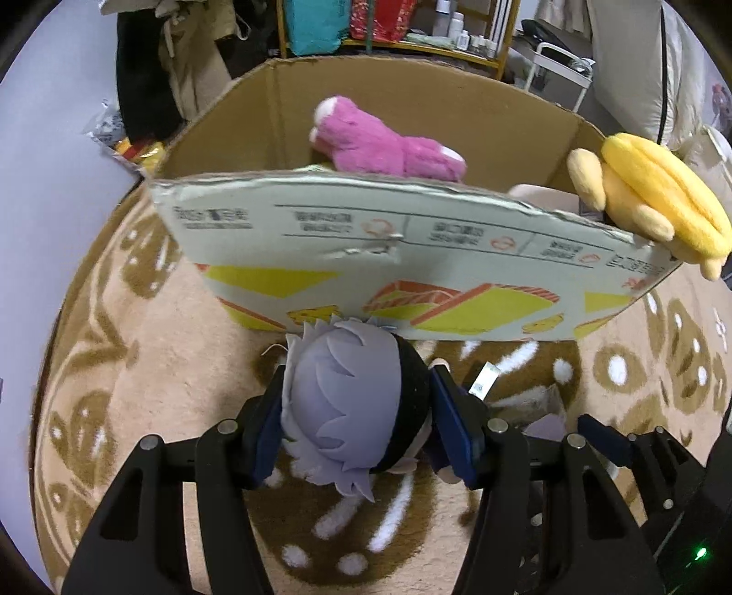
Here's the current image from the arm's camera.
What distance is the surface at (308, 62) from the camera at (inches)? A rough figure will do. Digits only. 5
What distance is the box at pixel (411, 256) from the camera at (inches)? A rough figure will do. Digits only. 3
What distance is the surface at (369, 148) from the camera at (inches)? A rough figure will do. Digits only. 6
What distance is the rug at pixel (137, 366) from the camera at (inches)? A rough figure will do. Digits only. 6
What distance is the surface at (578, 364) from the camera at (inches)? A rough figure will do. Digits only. 6
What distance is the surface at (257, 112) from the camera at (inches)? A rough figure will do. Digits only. 5
